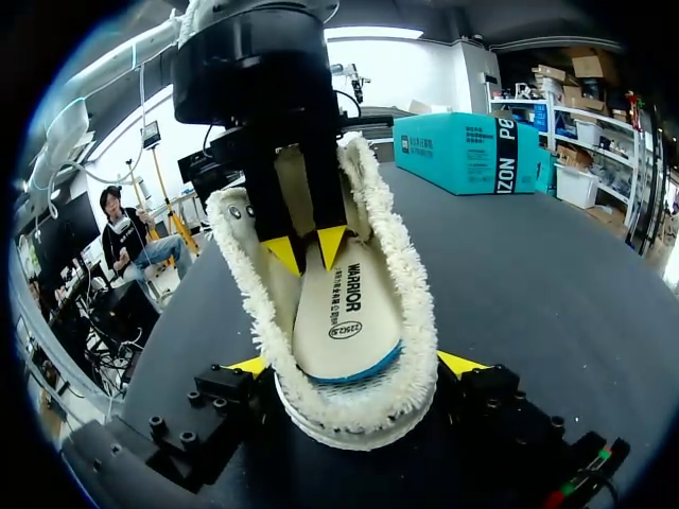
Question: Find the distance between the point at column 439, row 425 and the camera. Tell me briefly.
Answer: That's 7.9 cm.

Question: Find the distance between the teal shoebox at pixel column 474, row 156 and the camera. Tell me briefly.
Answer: That's 29.8 cm.

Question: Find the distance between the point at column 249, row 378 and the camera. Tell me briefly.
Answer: That's 7.1 cm.

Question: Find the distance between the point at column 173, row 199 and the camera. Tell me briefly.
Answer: That's 207.4 cm.

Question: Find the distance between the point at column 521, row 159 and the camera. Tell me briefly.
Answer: That's 30.1 cm.

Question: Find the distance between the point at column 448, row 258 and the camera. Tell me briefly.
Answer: That's 19.1 cm.

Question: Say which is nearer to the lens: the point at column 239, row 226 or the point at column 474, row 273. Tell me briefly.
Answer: The point at column 239, row 226 is closer.

